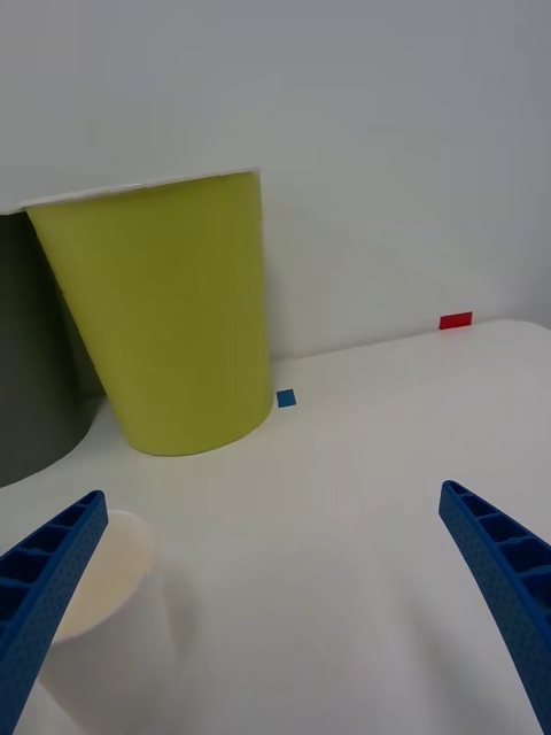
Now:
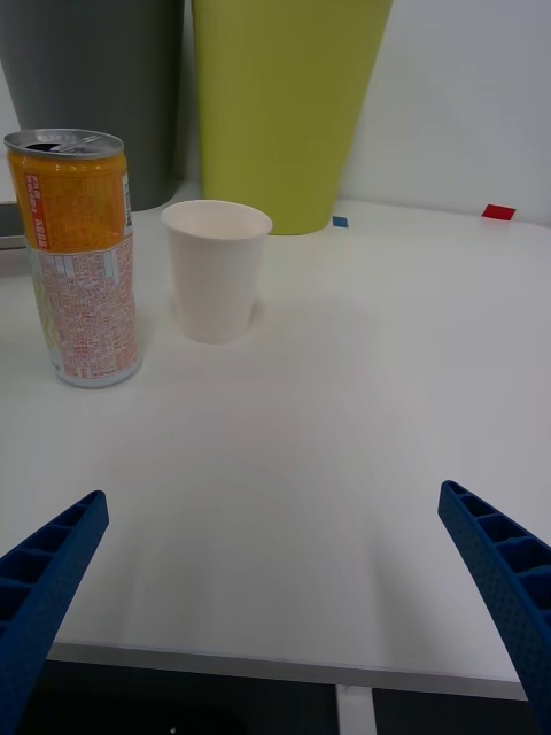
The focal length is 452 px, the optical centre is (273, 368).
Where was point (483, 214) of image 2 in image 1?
[440, 327]
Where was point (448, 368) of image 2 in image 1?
[491, 648]
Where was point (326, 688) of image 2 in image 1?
out of view
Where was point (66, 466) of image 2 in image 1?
out of view
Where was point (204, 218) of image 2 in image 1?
hidden
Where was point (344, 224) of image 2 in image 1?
[291, 399]
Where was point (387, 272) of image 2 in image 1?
[357, 465]
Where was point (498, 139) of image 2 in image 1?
[425, 253]
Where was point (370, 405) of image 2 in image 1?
out of view
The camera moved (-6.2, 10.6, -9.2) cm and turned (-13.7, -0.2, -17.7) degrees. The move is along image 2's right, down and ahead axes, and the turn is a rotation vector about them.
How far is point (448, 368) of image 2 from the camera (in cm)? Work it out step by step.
Same point in image 1: (491, 648)
Lens distortion: small
With the camera's turn undone = (491, 648) rotated by (13.7, 0.2, 17.7) degrees = (398, 562)
Shift in y = 562 - 368 = 194 px
Pixels from centre = 562 - 368 = 194 px
Depth = (focal length * move down - pixels from centre * move ahead) / shift = (452 * 10.6 - 194 * (-9.2)) / 194 = (4791.2 - (-1784.8)) / 194 = 6576 / 194 = 33.9 cm
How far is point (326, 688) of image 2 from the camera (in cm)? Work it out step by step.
Same point in image 1: out of view, so can't triangulate
Estimated depth ~ 17.4 cm
